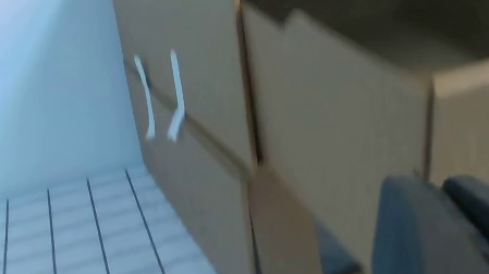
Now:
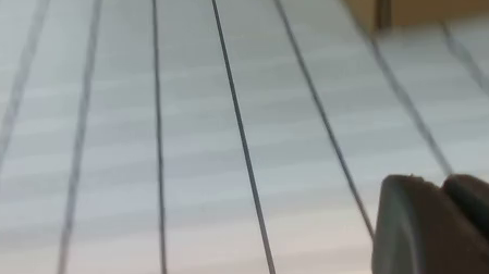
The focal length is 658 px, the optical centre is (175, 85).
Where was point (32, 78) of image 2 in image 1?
out of view
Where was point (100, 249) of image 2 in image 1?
out of view
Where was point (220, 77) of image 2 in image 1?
out of view
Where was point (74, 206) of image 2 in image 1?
out of view
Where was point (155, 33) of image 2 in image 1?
out of view
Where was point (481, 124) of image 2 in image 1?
out of view
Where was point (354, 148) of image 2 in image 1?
out of view
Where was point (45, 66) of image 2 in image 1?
out of view
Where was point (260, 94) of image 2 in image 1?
out of view
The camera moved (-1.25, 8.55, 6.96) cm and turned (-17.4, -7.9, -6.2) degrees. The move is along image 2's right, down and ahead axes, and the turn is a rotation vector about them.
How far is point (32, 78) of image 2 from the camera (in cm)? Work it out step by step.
In image 1: out of view, so can't triangulate
Depth by eye ≈ 45.2 cm
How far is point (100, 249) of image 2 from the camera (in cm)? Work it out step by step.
In image 1: out of view, so can't triangulate
Depth by eye ≈ 31.4 cm
